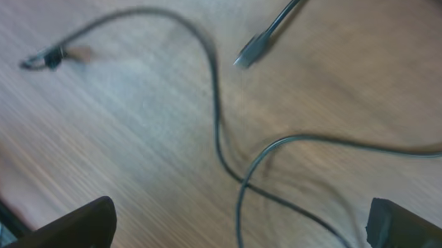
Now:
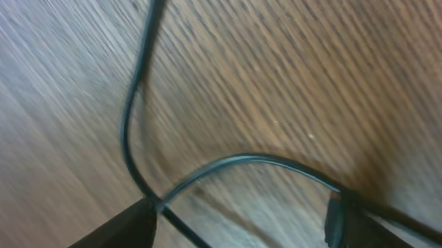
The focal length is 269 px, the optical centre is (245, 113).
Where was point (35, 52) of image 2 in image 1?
[164, 129]
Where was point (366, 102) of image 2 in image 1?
[326, 104]
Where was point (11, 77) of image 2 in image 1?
[155, 144]
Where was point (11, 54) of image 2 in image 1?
[153, 133]
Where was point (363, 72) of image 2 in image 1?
[318, 90]
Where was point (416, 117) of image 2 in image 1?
[353, 103]
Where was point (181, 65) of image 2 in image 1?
[233, 114]
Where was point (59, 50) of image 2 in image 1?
[175, 124]
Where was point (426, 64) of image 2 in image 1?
[346, 77]
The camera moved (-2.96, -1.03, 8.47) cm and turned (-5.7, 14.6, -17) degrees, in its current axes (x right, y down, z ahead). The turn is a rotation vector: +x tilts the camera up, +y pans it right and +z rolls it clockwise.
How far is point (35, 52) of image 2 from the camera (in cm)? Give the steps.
Match in image 1: (164, 129)
Lens distortion: small
Corrected for the turn = (164, 129) rotated by (5.7, -14.6, 17) degrees = (84, 64)
Parallax in x = 84 - 35 = 49 px
Pixels from centre = 84 - 245 = -161 px
Depth = (focal length · move right - pixels from centre · move ahead) / parallax = (269 · (-2.96) - (-161) · 8.47) / 49 = (-796.24 - (-1363.67)) / 49 = 567.43 / 49 = 11.6 cm
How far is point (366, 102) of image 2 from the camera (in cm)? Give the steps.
Match in image 1: (326, 104)
Lens distortion: small
Corrected for the turn = (326, 104) rotated by (5.7, -14.6, 17) degrees = (259, 92)
Parallax in x = 259 - 366 = -107 px
Pixels from centre = 259 - 245 = 14 px
Depth = (focal length · move right - pixels from centre · move ahead) / parallax = (269 · (-2.96) - 14 · 8.47) / (-107) = (-796.24 - 118.58) / (-107) = -914.82 / (-107) = 8.5 cm
